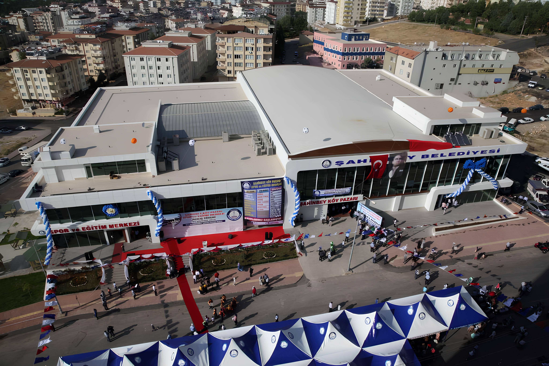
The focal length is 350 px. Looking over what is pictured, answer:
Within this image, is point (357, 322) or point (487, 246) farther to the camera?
point (487, 246)

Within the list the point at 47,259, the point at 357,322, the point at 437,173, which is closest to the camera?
the point at 357,322

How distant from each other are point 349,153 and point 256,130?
47.8 ft

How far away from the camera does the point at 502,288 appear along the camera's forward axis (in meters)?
32.3

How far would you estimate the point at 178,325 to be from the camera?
28.6m

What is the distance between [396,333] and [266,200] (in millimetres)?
17659

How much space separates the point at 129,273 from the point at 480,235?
37.2m

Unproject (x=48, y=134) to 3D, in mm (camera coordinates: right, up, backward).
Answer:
(-44356, 9609, -69562)

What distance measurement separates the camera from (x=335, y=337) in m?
24.4

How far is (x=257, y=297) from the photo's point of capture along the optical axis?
31516 mm

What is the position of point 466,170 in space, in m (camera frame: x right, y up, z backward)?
(23.04, 1.54, -42.53)

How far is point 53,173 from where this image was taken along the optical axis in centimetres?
3525

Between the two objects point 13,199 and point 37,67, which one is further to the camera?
point 37,67

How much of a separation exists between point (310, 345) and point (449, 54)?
2980 inches

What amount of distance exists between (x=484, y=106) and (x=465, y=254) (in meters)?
21.0

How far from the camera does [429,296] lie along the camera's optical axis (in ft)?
90.0

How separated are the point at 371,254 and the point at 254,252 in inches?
474

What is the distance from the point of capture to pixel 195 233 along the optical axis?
38031mm

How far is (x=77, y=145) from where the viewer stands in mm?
37719

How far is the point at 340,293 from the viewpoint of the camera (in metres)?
32.0

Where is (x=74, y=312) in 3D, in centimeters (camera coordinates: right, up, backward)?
(-1685, -1088, -2977)

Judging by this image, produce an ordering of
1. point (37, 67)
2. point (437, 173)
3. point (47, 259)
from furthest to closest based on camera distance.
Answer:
point (37, 67), point (437, 173), point (47, 259)

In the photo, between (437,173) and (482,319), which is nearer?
(482,319)
